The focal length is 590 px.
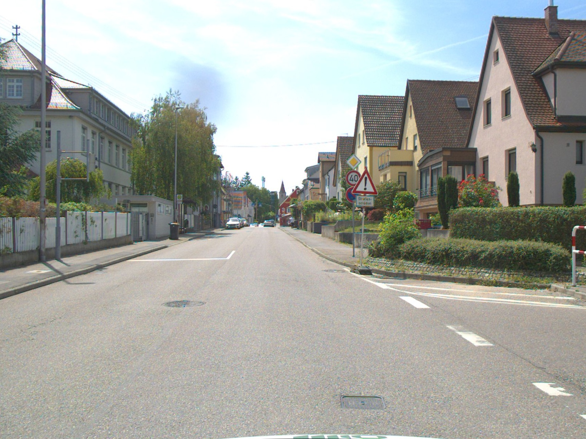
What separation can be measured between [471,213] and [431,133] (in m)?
22.6

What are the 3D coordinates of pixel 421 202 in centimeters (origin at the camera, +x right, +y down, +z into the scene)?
(789, -100, 3605)

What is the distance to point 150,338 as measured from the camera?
7.46m

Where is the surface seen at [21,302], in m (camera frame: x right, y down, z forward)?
(-5.10, 1.49, 11.24)

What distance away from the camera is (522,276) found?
533 inches

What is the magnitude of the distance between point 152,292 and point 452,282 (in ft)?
23.2

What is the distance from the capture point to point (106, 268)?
61.3 feet

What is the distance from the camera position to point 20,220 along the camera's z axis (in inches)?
721

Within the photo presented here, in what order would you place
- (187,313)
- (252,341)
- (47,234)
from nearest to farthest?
(252,341), (187,313), (47,234)

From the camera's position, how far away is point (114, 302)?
10906mm

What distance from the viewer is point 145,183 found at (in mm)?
50122

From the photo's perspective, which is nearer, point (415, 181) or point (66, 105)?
point (66, 105)

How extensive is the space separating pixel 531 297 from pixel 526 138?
16.6 metres

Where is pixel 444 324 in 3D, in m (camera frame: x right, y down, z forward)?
(2.19, 1.45, 8.49)

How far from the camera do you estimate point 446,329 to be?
799 centimetres

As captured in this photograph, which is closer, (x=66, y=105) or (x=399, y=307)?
(x=399, y=307)

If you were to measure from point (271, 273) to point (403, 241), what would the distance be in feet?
15.0

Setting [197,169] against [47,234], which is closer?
[47,234]

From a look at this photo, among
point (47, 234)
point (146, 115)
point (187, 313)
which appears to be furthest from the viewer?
point (146, 115)

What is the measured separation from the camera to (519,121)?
26.7 metres

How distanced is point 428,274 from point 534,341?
8436mm

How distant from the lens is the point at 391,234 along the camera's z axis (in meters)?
18.3

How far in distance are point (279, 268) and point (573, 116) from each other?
1564 cm
